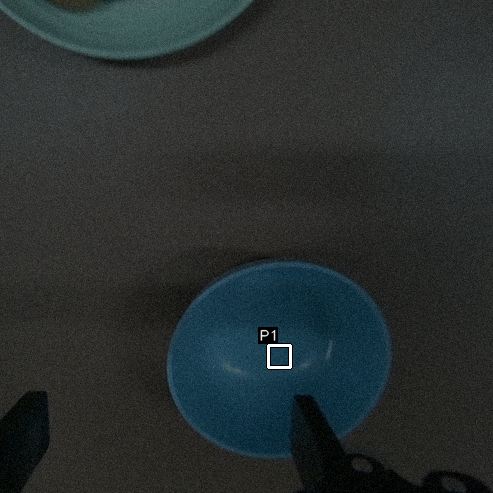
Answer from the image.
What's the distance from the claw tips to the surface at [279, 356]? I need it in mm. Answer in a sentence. The straight-line distance between the gripper tips and the surface at [279, 356] is 154 millimeters.
